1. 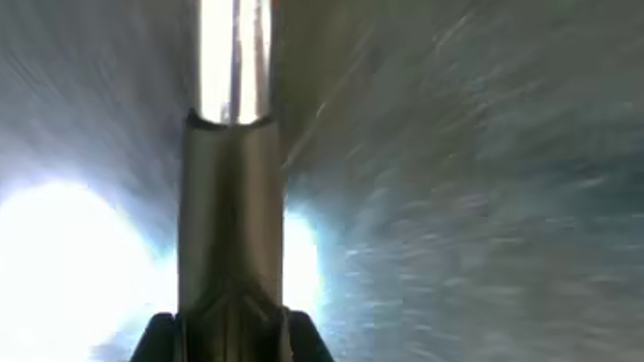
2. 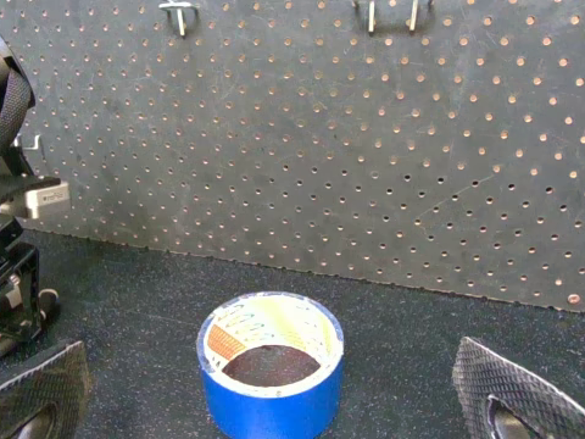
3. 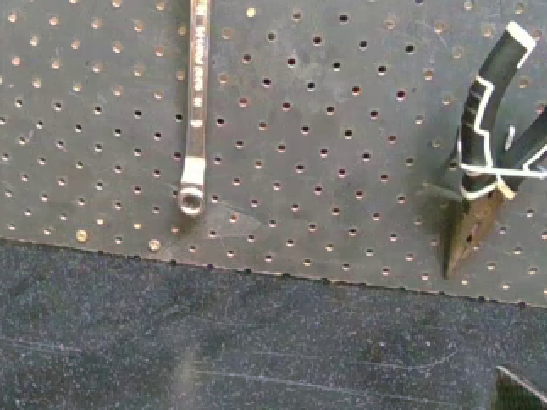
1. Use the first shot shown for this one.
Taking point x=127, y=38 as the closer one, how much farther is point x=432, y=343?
3.3 cm
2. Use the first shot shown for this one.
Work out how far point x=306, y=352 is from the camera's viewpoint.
8.6 cm
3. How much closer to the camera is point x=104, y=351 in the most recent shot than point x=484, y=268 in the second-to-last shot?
4.9 cm
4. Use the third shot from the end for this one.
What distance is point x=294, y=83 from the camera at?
18.8 cm
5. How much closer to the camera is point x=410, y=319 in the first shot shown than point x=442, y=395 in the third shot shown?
10.1 cm
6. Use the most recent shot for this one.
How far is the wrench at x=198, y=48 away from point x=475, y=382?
24.2 cm
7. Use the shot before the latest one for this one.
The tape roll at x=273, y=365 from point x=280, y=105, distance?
21.0 cm
